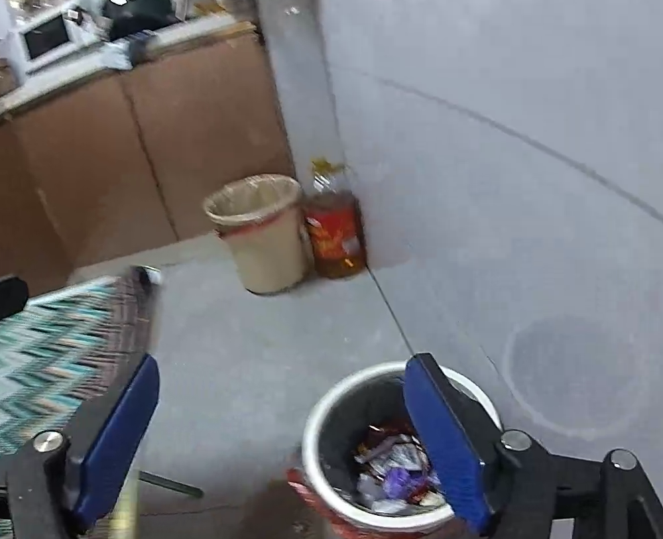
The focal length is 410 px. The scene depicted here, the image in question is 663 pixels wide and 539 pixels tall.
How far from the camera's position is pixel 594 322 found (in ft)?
0.93

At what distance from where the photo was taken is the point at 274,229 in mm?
1081

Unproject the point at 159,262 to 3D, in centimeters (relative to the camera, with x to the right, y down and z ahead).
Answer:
(-62.5, -2.4, 139.6)

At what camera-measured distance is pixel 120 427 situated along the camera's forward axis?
0.261 ft

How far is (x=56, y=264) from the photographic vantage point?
1230 mm

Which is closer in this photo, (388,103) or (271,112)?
(388,103)

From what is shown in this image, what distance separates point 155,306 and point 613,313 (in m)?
0.46

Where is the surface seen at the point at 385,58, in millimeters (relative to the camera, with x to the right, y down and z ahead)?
(94, -333, 583)

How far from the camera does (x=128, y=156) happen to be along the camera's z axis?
1194 millimetres

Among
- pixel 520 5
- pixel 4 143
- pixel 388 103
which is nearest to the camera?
pixel 520 5

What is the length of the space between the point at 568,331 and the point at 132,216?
1.37 metres

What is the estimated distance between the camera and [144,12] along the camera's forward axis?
99.6 centimetres

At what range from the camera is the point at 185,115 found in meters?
1.17

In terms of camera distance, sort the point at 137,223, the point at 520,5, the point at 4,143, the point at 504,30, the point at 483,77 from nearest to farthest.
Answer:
1. the point at 520,5
2. the point at 504,30
3. the point at 483,77
4. the point at 4,143
5. the point at 137,223

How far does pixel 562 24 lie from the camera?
216 mm

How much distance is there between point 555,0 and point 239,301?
1117mm

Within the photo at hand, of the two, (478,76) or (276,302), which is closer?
(478,76)

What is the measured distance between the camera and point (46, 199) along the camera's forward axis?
1.19m

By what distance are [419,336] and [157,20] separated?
118.6 centimetres

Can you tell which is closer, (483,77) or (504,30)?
(504,30)

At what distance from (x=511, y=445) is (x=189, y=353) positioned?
1.06m

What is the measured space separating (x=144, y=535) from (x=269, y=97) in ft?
4.06

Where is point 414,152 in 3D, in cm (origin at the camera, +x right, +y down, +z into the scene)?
(13.2, -17.9, 60.5)
